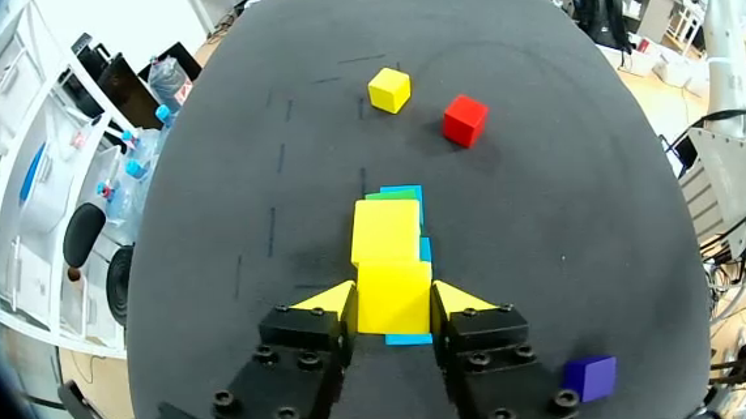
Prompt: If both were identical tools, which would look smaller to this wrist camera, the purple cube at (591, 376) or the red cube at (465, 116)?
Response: the red cube

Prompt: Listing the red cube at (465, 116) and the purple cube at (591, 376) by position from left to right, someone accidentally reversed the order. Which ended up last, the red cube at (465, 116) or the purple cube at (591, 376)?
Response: the red cube

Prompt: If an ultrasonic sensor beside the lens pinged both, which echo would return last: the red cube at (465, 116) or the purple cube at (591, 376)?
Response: the red cube

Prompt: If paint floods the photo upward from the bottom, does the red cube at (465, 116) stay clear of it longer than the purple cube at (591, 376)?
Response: yes

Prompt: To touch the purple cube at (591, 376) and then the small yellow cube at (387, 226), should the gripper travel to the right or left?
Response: left

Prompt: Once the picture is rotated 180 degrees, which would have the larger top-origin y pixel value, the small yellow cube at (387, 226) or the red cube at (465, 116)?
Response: the red cube

